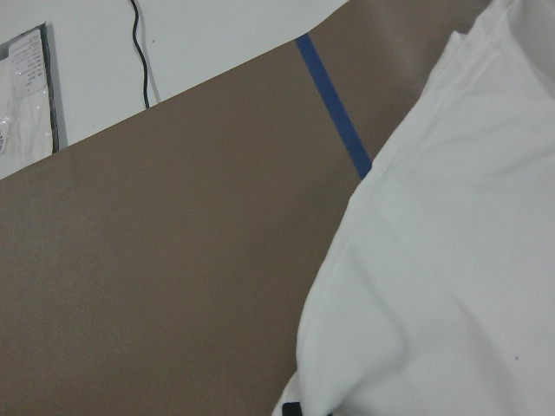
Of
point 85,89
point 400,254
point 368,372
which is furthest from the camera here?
point 85,89

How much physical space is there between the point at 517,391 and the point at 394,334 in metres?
0.06

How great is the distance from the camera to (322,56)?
0.923 ft

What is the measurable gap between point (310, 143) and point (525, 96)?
132 mm

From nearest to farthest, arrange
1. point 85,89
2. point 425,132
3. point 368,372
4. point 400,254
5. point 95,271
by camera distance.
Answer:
point 368,372 < point 400,254 < point 425,132 < point 95,271 < point 85,89

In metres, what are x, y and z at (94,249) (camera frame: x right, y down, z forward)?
(-0.128, 0.027, 0.283)

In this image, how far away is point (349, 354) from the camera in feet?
0.66

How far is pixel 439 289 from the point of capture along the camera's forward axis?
217 millimetres

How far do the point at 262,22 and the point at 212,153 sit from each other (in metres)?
0.20

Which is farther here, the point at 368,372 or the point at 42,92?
the point at 42,92

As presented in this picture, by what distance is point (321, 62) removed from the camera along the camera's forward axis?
28.0cm

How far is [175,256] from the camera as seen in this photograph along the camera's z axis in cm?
26.7

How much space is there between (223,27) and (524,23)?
27.9 centimetres

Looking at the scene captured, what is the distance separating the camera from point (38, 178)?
0.31m

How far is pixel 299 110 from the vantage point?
0.900 feet

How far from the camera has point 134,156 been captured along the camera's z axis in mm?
296

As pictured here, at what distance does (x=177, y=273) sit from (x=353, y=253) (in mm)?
116

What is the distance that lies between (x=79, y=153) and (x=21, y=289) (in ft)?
0.35

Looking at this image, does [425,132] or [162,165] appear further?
[162,165]

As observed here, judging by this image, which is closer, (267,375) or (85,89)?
(267,375)

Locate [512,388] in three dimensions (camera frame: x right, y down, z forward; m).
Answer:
(0.116, 0.088, 0.197)

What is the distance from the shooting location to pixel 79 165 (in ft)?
1.00

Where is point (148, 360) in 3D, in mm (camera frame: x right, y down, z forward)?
(-81, 93, 252)
